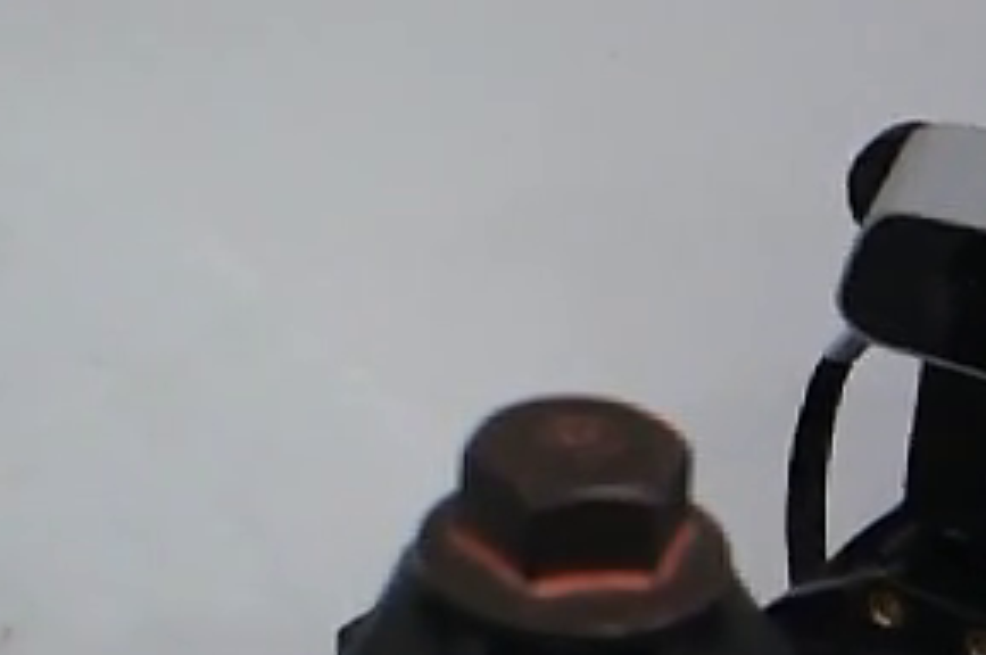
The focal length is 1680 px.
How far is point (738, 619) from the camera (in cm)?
10.3
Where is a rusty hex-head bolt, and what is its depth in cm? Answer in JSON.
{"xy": [574, 486], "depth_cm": 10.1}
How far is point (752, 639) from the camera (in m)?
0.101
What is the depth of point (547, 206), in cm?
71.0
